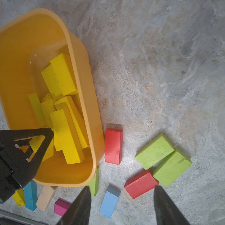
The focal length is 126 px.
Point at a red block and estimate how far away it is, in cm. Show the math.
Position in the image: (113, 144)
Opposite edges: (112, 163), (114, 128)
Apparent span = sqrt((114 - 112)^2 + (163 - 128)^2) = 35 px
Real span: about 6.3 cm
Depth = focal length * real span / apparent span = 126 * 6.3 / 35 = 22.7 cm
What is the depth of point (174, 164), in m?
0.20
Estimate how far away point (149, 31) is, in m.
0.19
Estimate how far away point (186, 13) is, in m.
0.17
